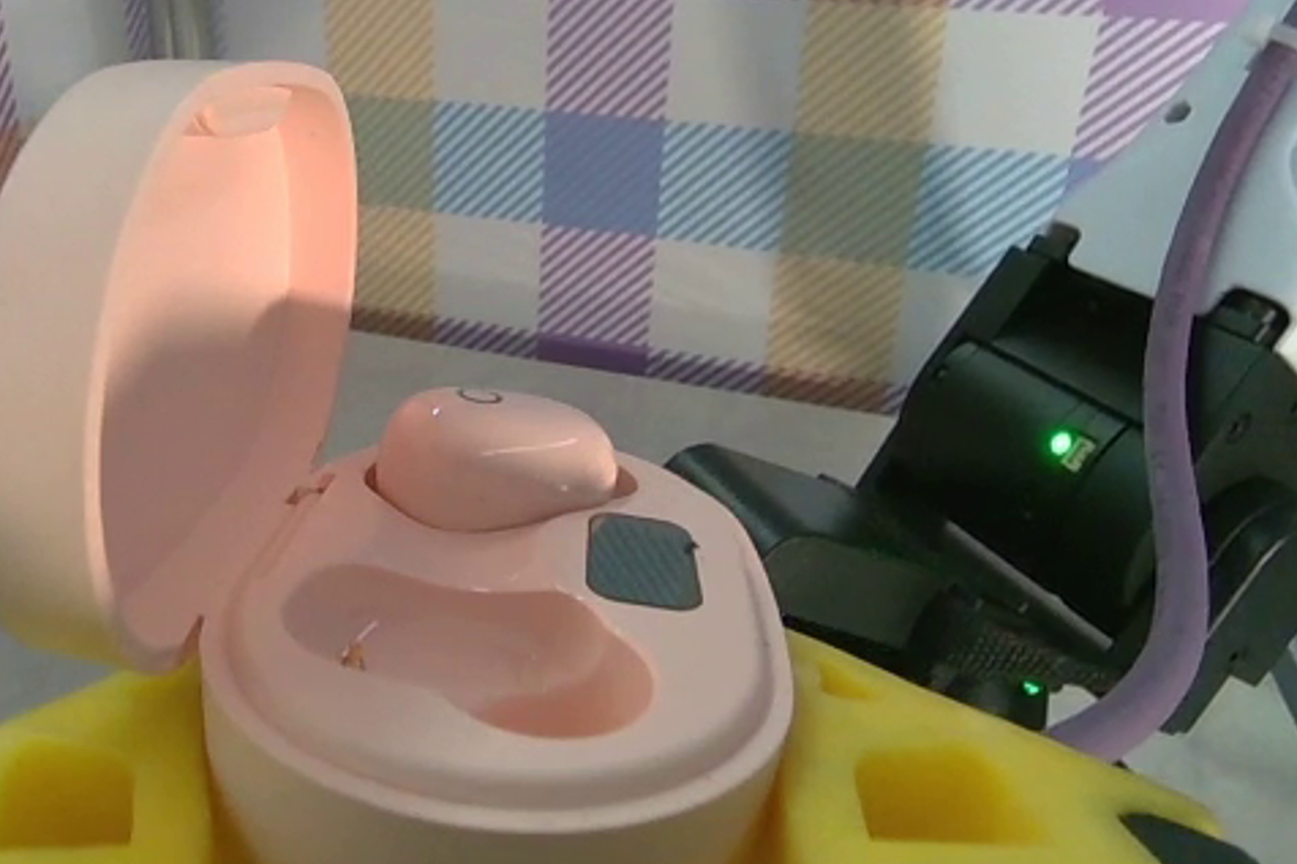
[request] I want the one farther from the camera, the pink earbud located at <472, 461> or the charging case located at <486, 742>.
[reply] the pink earbud
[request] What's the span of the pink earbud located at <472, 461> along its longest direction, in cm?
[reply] 2.0 centimetres
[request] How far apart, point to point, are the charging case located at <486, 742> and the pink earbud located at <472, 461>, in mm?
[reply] 31 millimetres
